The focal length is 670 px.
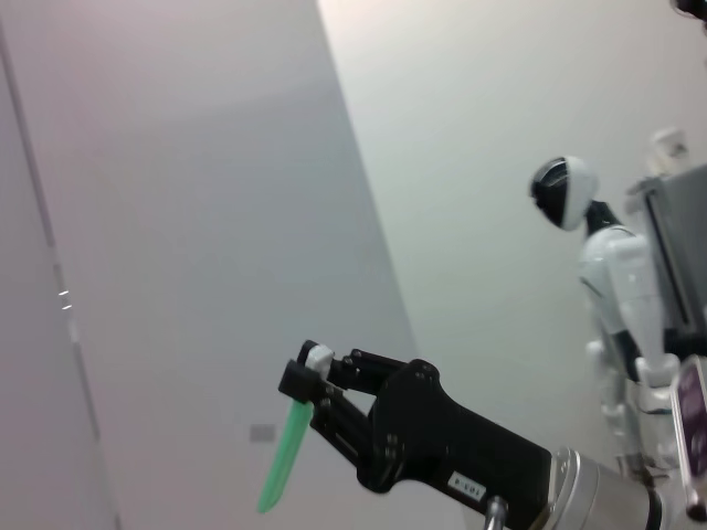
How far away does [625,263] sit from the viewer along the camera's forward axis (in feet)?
5.737

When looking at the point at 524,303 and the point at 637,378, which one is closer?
the point at 637,378

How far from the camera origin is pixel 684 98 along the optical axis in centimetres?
263.9

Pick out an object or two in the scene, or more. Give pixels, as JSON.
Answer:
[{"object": "green stick", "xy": [284, 459]}]

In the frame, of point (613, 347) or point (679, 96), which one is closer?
point (613, 347)

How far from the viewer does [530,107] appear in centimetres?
270.3

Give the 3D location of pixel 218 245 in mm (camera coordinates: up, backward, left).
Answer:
(27, -817, 155)

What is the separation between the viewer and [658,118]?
8.699 ft

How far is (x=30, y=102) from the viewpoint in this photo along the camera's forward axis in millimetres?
844

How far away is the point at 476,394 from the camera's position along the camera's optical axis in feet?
9.011

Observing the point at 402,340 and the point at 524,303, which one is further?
the point at 524,303

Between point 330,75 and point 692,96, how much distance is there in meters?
2.328

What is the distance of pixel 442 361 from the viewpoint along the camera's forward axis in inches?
108.87

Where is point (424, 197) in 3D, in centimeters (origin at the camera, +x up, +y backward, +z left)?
(29.3, -276.1, -32.4)

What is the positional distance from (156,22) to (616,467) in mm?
2511

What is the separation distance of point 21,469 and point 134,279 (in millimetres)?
254

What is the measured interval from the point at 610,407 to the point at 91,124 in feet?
6.246

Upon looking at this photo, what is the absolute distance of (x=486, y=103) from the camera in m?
2.715
